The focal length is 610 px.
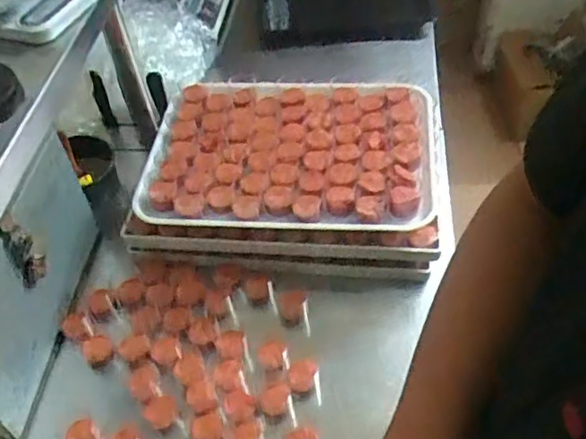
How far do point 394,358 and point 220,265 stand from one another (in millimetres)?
292

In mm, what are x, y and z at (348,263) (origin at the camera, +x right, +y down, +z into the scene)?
(77, 61, 849)

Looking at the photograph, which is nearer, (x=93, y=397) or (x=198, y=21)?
(x=93, y=397)

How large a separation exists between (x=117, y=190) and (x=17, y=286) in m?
0.32

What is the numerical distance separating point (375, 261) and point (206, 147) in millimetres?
308

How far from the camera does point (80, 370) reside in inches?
32.98

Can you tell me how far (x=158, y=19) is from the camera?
3.839 feet

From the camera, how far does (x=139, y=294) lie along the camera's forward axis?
889mm

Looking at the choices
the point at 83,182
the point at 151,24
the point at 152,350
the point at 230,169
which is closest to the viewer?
the point at 152,350

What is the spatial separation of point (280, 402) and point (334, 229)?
0.23m

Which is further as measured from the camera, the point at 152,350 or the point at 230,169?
the point at 230,169

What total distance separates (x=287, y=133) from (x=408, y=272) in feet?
0.89

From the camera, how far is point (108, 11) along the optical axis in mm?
874

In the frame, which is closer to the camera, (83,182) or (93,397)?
(93,397)

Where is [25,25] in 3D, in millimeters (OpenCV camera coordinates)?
(-330, -239, 768)

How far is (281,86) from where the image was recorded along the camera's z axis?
3.259 feet

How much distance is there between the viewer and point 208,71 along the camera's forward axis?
47.31 inches

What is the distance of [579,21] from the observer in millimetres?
2011

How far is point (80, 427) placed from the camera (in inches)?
28.98

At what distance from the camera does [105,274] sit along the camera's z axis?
87.7 cm

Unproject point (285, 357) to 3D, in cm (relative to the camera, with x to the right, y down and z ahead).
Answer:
(-0.9, 17.3, 76.4)

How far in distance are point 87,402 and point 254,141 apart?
42.7 centimetres

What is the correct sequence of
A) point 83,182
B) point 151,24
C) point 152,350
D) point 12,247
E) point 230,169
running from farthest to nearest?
point 151,24, point 83,182, point 230,169, point 152,350, point 12,247
